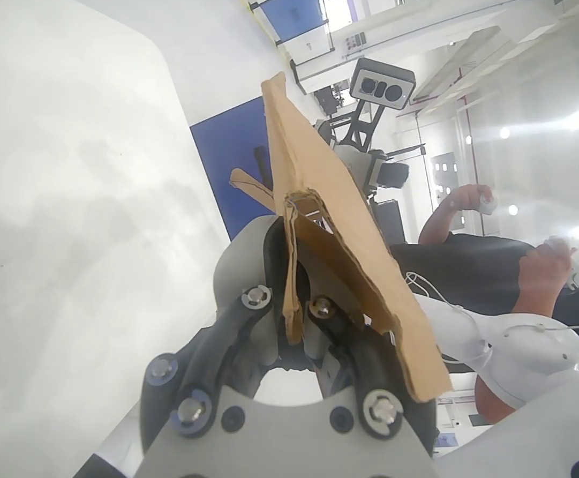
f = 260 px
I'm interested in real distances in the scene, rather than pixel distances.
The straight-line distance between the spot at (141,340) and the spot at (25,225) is 20.4 cm.
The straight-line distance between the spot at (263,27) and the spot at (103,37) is 495.3 cm.
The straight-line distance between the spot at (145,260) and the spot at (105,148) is 18.1 cm.
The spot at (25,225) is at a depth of 26.5 cm.
